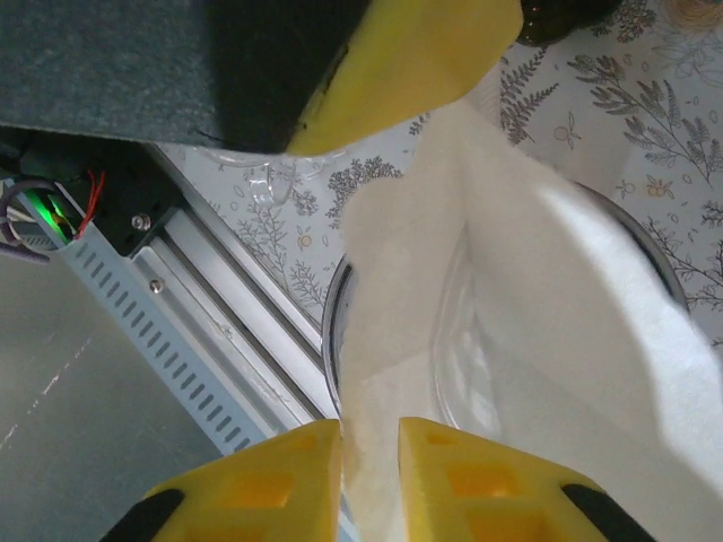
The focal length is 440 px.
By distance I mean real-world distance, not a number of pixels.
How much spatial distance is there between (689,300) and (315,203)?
0.798ft

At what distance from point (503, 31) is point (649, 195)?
0.250 meters

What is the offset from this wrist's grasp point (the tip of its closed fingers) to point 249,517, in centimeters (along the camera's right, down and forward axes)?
(-1.7, -0.3, -3.5)

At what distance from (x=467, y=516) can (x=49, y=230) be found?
43.1 cm

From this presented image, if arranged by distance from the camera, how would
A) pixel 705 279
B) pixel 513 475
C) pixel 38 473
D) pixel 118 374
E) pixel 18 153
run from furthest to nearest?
1. pixel 38 473
2. pixel 118 374
3. pixel 18 153
4. pixel 705 279
5. pixel 513 475

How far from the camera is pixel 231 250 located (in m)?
0.332

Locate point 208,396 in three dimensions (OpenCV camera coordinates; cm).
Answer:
(-12.3, 9.9, 34.5)

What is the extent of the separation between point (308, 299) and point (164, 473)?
0.644ft

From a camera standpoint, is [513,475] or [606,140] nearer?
[513,475]

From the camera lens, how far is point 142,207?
1.104ft

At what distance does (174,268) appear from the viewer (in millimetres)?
345

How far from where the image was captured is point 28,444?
39.2 cm

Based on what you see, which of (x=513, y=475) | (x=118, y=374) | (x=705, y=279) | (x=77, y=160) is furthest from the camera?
(x=118, y=374)

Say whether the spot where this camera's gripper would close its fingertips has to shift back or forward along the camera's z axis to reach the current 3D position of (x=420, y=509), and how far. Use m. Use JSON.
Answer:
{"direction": "back", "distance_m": 0.029}

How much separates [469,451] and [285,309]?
0.261 meters

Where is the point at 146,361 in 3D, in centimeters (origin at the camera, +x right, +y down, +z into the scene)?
(-17.8, 7.4, 35.7)

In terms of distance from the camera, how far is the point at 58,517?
1.277ft

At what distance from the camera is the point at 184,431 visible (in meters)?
0.352

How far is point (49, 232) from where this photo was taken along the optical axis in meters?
0.375

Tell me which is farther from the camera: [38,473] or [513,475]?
[38,473]

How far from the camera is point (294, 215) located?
12.49 inches

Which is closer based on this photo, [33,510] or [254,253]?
[254,253]

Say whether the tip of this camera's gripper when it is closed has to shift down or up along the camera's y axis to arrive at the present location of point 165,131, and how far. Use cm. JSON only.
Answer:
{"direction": "up", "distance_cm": 5.2}

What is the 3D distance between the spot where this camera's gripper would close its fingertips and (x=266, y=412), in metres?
0.262

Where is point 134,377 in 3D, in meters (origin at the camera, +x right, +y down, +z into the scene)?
(-0.189, 0.088, 0.361)

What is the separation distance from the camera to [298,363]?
324 mm

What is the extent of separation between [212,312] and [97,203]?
12.7 centimetres
